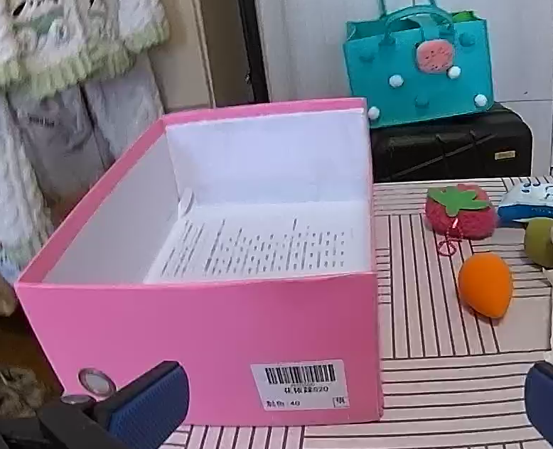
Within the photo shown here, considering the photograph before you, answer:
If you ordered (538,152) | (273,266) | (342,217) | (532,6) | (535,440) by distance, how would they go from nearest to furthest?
(535,440)
(273,266)
(342,217)
(532,6)
(538,152)

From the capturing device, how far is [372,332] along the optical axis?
0.245 metres

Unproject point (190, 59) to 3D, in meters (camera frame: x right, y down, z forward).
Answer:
(-0.221, -0.407, 1.263)

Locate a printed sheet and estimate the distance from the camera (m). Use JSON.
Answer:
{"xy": [254, 250], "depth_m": 0.457}

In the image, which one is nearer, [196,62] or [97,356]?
[97,356]

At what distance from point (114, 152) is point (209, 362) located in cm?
110.4

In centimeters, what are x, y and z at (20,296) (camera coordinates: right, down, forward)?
(-14.2, 3.8, 26.7)

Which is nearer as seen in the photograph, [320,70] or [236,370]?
[236,370]

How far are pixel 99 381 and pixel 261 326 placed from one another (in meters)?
0.115

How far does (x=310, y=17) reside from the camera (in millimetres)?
1091

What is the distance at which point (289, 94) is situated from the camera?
118.0cm

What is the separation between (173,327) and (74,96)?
119.0 cm

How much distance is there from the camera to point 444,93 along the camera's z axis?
0.978 metres

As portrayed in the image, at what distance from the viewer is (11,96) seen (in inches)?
34.00

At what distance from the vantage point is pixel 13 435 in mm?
79

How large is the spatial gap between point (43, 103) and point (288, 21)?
654mm

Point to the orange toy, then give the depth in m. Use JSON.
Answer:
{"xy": [485, 285], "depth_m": 0.331}

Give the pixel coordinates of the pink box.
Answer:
(208, 275)

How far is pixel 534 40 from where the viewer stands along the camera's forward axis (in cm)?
106.2

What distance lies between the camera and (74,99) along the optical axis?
1282 mm
